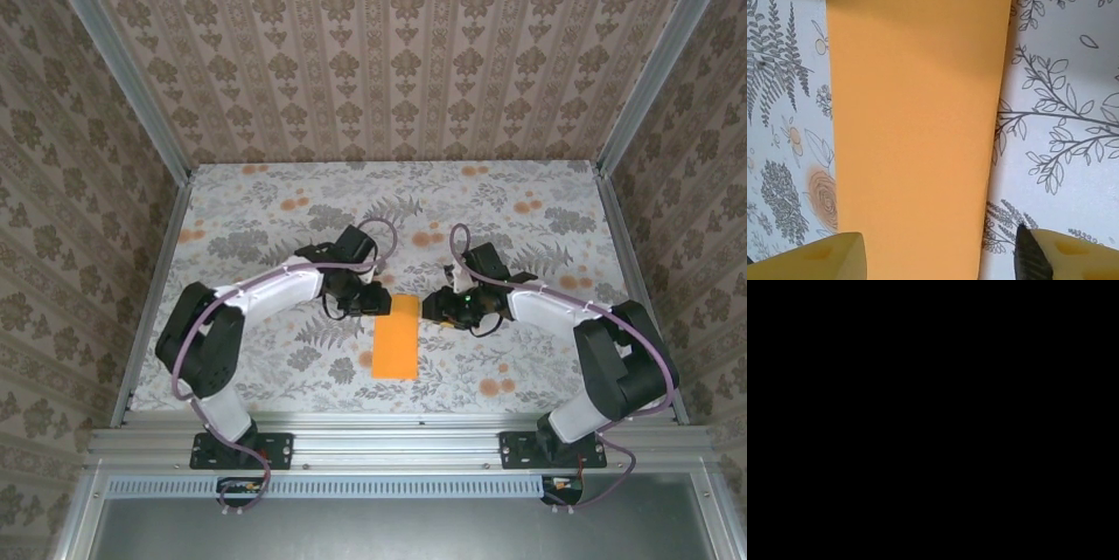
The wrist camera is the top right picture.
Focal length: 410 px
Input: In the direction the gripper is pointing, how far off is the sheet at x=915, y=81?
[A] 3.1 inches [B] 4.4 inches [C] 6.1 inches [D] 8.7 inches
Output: A
